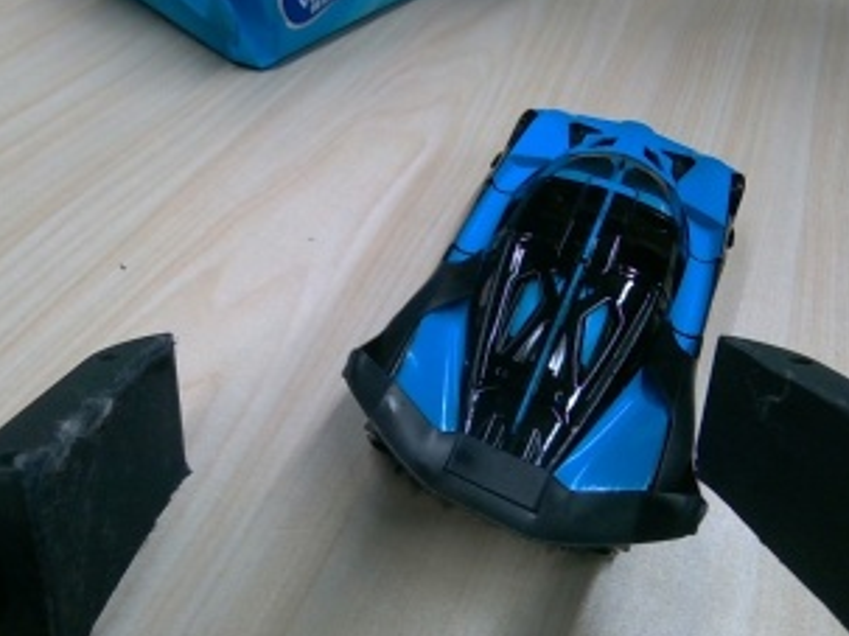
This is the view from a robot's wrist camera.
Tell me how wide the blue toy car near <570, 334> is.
66 millimeters
